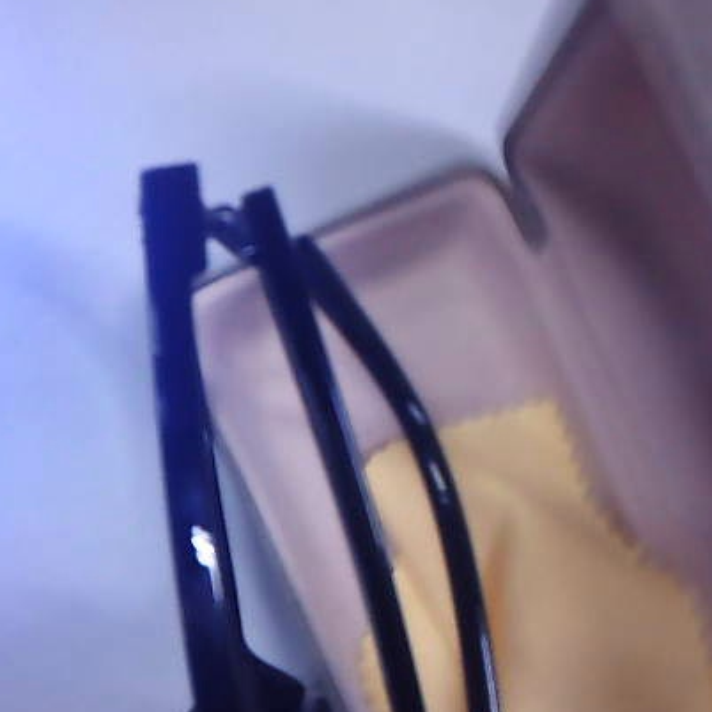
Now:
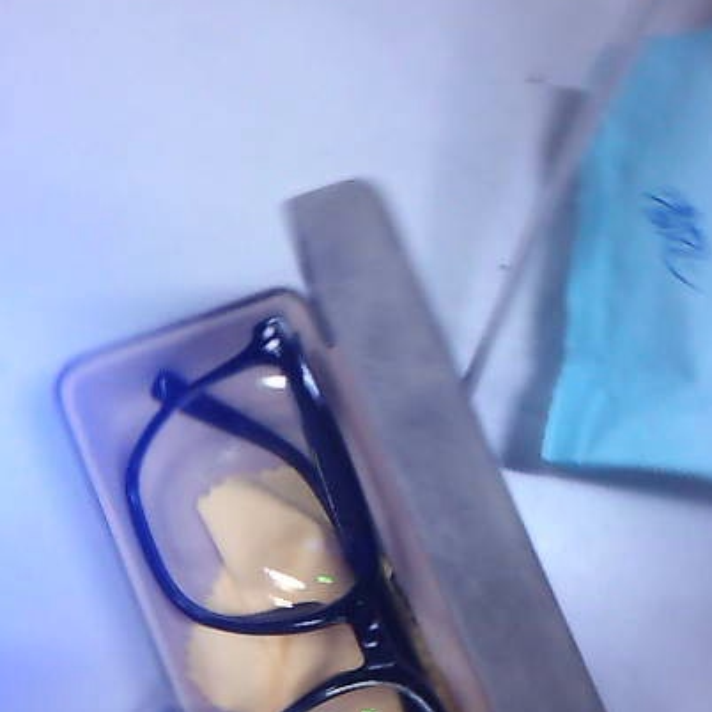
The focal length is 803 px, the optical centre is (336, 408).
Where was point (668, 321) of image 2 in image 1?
out of view
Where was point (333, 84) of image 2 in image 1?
out of view
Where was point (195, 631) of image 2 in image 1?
moved
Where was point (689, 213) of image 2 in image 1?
out of view
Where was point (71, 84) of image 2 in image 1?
out of view
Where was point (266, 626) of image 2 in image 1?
moved
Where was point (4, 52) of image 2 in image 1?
out of view
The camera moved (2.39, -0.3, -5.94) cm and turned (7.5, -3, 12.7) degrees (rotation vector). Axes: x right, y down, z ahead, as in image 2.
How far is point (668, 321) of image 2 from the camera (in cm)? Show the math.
In image 1: out of view, so can't triangulate
Depth ≈ 19.5 cm
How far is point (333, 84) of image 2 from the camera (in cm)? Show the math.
In image 1: out of view, so can't triangulate
Depth ≈ 23.2 cm
